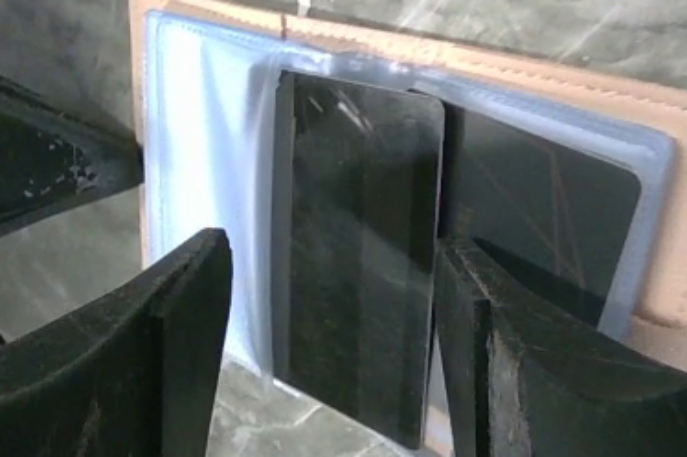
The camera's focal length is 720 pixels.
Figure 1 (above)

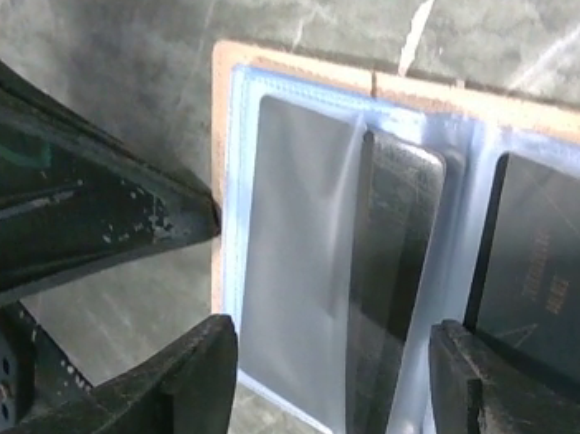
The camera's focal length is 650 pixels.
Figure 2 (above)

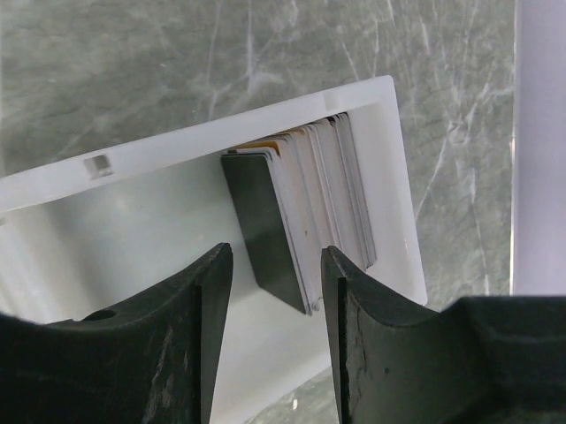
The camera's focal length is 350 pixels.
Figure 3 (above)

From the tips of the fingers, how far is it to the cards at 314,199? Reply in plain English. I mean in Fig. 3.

About 4 cm straight-line.

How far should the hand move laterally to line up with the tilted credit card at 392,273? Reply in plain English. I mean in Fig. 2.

About 1 cm right, I think.

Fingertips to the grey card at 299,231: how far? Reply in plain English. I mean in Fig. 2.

The gap is 3 cm.

